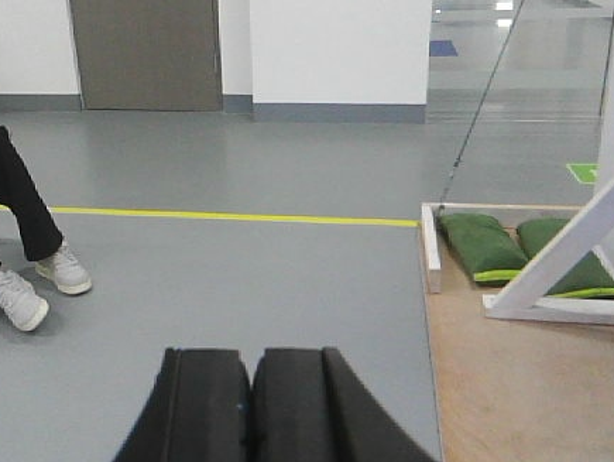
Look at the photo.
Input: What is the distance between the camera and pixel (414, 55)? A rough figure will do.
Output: Depth: 380 cm.
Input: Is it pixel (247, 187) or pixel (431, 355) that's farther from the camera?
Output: pixel (247, 187)
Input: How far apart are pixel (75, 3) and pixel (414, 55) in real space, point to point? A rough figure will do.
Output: approx 206 cm
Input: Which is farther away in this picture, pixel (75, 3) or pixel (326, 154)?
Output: Pixel (75, 3), I'd say.
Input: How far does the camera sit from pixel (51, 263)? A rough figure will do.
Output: That's 214 cm.
